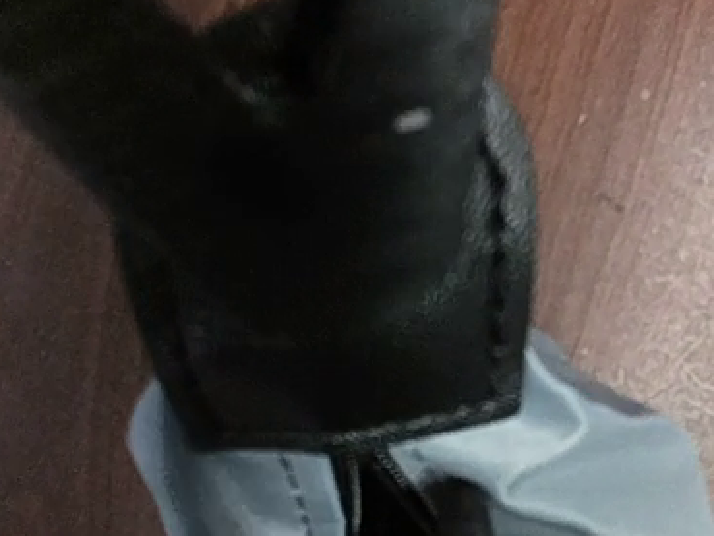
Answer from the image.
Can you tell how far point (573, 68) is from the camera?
6.5 in

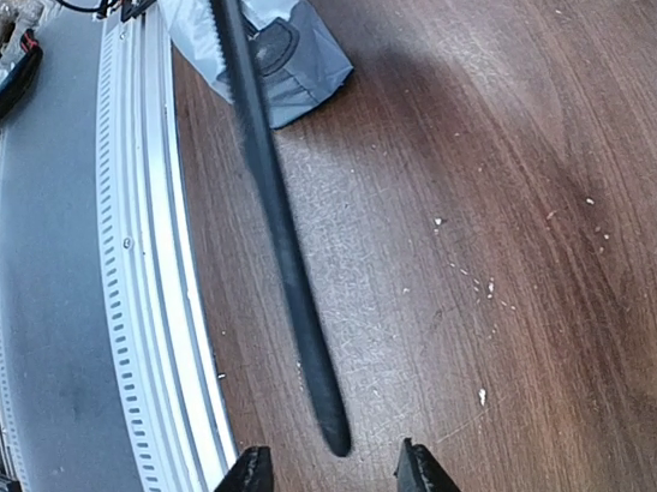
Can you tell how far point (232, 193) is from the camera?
12.0 in

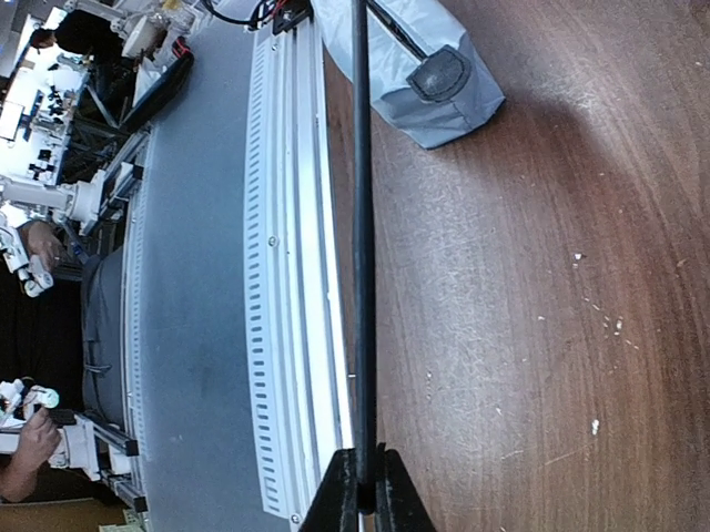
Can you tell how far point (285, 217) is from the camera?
14.4 in

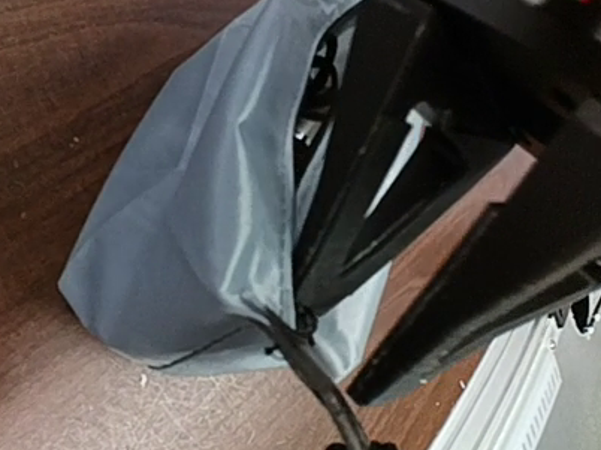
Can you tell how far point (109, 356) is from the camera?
6.8 in

